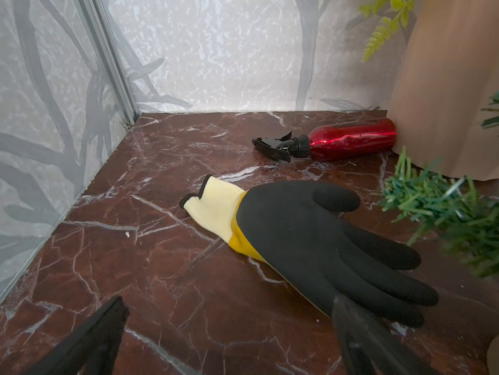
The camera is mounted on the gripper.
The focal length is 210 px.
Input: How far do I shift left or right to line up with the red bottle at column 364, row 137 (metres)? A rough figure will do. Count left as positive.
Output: -0.19
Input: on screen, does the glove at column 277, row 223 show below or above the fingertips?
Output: Above.
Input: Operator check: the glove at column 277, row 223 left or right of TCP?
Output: right
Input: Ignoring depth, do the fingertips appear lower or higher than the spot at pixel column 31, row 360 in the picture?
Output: Higher.
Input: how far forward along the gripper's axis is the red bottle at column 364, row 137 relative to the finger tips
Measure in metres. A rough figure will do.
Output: 0.23
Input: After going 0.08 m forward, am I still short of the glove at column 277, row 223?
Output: Yes.
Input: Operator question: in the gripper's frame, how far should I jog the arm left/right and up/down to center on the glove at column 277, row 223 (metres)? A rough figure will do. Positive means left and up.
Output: [-0.05, -0.04]
